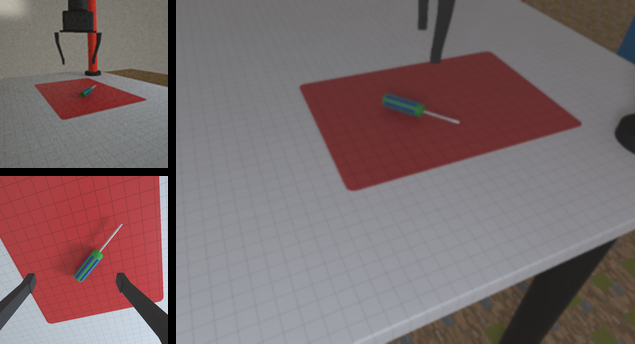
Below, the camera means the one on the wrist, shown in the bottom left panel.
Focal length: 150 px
### Which of point column 37, row 327 and point column 46, row 268 is the camera farther from?
As for point column 37, row 327 and point column 46, row 268, the farther away is point column 37, row 327.

### Which is closest to the camera between point column 100, row 341 and the screwdriver near column 91, row 261?
In the comparison between point column 100, row 341 and the screwdriver near column 91, row 261, the closer to the camera is the screwdriver near column 91, row 261.

### Compared with point column 59, row 186, is point column 11, row 255 closer to the camera? (yes/no)
no

### Can you tell if point column 73, row 194 is closer to the camera than point column 32, row 313? (yes/no)
yes

### Now find how far the screwdriver near column 91, row 261 is from point column 37, row 327.
Point column 37, row 327 and the screwdriver near column 91, row 261 are 0.222 m apart.

